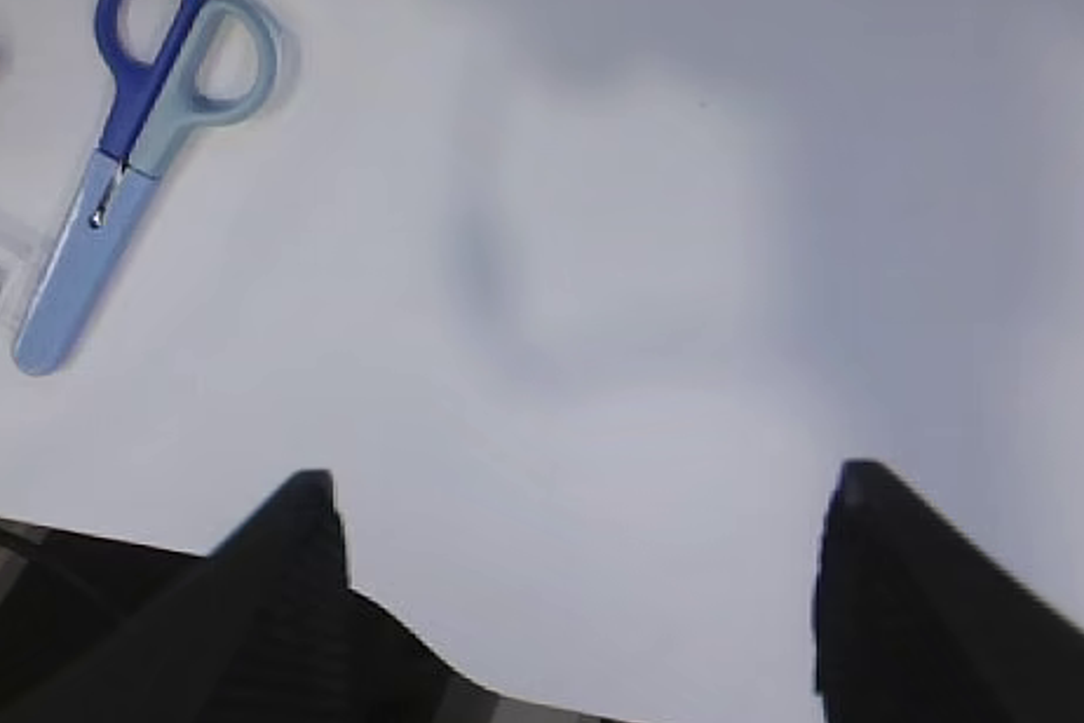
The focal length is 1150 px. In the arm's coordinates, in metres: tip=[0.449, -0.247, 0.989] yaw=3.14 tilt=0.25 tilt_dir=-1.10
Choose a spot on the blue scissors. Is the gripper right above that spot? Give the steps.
Blue scissors: pixel (139, 158)
Where the gripper would land: (644, 203)
Error right in the picture ≈ -0.138 m
Error up in the picture ≈ 0.012 m
Picture right, in the arm's axes = (cos(yaw), sin(yaw)) = (cos(3.14), sin(3.14)) = (-1.000, 0.002)
Picture up, in the arm's axes = (-sin(yaw), cos(yaw)) = (-0.002, -1.000)
Move = error right × picture right + error up × picture up = -0.138 × (-1.000, 0.002) + 0.012 × (-0.002, -1.000) = (0.138, -0.012) m
Goal = tip + move = (0.449, -0.247) + (0.138, -0.012) = (0.587, -0.259) m
Length of the move = √(0.138² + (-0.012)²) = 0.139 m
Lined up (within 0.02 m)? 0.139 ≥ 0.02, so no
